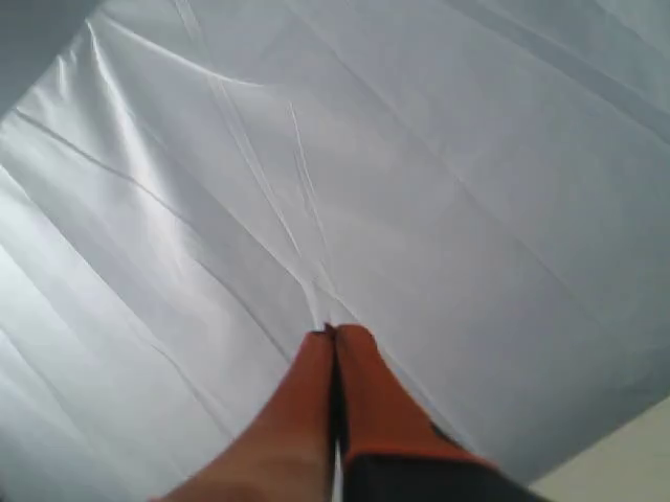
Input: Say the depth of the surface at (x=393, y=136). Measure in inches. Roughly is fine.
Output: It's roughly 28 inches from the lens.
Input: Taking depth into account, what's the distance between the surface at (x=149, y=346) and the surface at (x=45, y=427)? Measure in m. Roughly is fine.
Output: That's roughly 0.26 meters.
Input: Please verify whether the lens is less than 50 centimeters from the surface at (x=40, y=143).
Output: no
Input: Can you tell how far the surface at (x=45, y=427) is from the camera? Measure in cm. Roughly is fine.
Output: Looks like 90 centimeters.
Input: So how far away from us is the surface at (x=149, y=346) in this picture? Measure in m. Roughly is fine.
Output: Maybe 0.83 meters.
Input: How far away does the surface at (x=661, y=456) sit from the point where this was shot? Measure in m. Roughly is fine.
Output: Roughly 0.53 meters.
